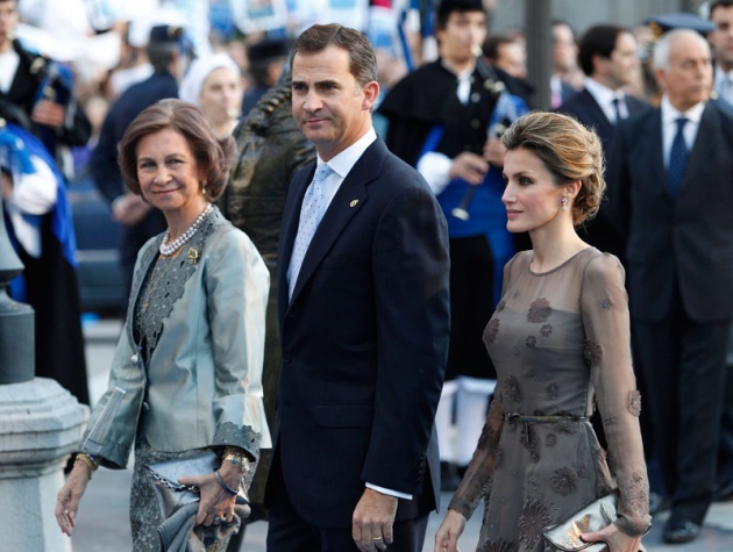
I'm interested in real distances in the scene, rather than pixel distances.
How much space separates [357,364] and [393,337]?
159 millimetres

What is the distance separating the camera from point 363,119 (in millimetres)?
5915

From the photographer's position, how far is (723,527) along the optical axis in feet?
35.1

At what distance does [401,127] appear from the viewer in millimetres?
12268

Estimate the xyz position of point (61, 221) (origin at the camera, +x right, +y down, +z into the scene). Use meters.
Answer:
(-1.52, -0.27, 11.54)

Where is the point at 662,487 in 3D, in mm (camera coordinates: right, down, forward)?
(1451, 1038, 11399)

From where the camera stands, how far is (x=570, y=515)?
18.7ft

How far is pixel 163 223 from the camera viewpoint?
13.6m

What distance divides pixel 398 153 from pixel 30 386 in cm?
436

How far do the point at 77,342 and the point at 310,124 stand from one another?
6.28 meters

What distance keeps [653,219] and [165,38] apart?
514cm

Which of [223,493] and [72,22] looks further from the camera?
[72,22]

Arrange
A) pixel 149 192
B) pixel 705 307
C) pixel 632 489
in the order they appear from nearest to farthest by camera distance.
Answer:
1. pixel 632 489
2. pixel 149 192
3. pixel 705 307

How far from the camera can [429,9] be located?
562 inches

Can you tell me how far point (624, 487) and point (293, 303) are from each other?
0.95 m

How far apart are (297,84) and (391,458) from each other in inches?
40.1

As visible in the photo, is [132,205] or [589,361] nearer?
[589,361]

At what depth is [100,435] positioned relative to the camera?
20.7 feet

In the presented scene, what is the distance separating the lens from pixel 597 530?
5547 millimetres

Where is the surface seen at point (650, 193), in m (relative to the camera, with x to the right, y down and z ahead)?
(1.32, -0.38, 10.78)

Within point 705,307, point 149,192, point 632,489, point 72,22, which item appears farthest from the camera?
point 72,22

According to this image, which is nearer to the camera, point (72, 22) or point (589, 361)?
point (589, 361)

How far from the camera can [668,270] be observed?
10674 mm
